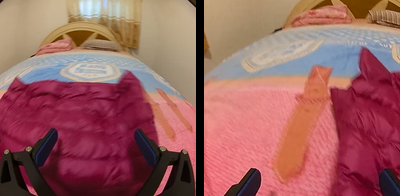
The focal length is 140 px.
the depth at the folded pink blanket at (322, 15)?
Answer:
120.5cm
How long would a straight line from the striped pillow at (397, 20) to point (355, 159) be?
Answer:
150.4cm
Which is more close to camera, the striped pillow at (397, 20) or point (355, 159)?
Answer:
Point (355, 159)
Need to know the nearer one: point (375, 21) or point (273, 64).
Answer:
Point (273, 64)
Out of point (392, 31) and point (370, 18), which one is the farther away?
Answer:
Point (370, 18)
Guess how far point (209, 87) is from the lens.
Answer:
42.3cm
